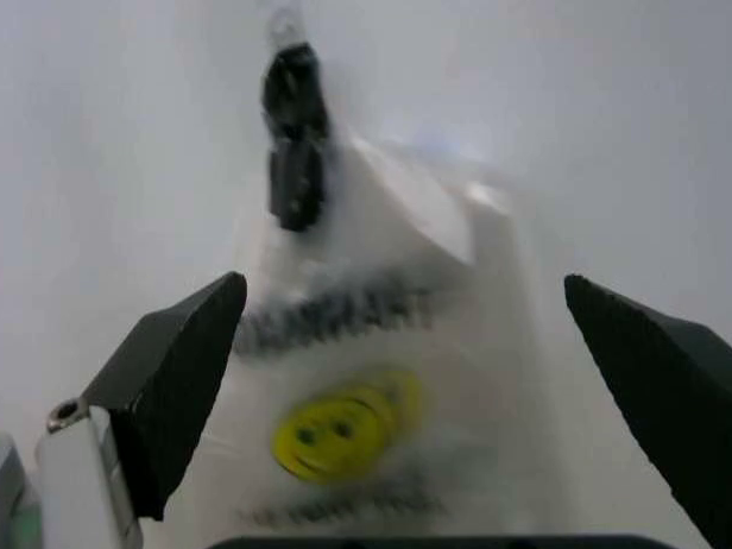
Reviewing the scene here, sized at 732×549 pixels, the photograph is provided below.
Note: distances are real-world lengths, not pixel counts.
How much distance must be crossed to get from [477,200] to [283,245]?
178 millimetres

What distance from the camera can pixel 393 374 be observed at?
0.37 m

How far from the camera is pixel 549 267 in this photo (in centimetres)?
33.7

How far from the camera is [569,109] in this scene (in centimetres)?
31.3

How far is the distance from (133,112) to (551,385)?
0.48 meters

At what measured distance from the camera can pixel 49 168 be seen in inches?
18.68

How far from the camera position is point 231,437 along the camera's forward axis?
393mm

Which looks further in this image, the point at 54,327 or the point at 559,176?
the point at 54,327

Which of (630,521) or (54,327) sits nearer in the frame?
(630,521)

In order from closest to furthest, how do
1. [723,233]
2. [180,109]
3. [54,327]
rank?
[723,233] → [180,109] → [54,327]

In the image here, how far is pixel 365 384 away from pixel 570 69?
0.27 meters

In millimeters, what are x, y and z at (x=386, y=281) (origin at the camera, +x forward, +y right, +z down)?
(360, 19, 5)

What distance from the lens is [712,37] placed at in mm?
282

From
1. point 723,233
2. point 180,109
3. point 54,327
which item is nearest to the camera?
point 723,233

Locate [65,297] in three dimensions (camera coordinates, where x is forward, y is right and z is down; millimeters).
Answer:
(504, -402, 23)

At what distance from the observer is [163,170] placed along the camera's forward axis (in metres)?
0.43

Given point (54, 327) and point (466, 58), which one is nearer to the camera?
point (466, 58)

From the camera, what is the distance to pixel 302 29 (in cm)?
35.9

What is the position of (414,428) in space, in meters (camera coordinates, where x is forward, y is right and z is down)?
(0.373, 0.047, 0.112)

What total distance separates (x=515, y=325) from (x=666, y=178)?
144 mm

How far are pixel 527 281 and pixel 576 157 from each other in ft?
0.28

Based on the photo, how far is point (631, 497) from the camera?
0.35 metres

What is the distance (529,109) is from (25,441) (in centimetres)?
77.2
